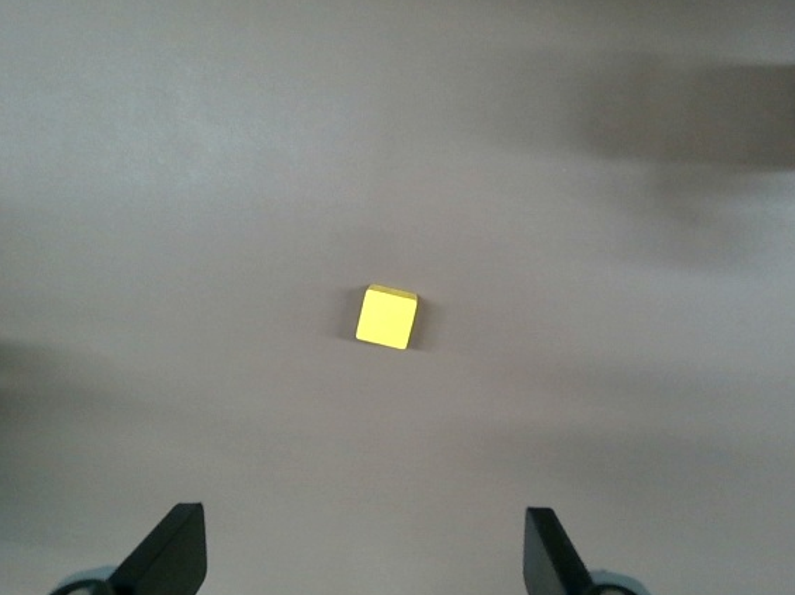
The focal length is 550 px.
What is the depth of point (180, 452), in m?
0.602
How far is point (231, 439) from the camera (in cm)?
59.7
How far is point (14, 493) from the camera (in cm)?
61.8
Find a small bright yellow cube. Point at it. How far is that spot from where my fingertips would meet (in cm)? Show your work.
Where the fingertips would meet: pixel (370, 521), depth ≈ 16.4 cm
Small bright yellow cube: pixel (389, 307), depth ≈ 51.7 cm
Forward = object depth − fingertip depth = 51.7 − 16.4 = 35.3 cm
Right of the fingertips ≈ -0.5 cm
Down from the fingertips ≈ -7.5 cm
Total distance = √(forward² + right² + down²) = √(35.3² + (-0.5)² + (-7.5)²) = 36.1 cm
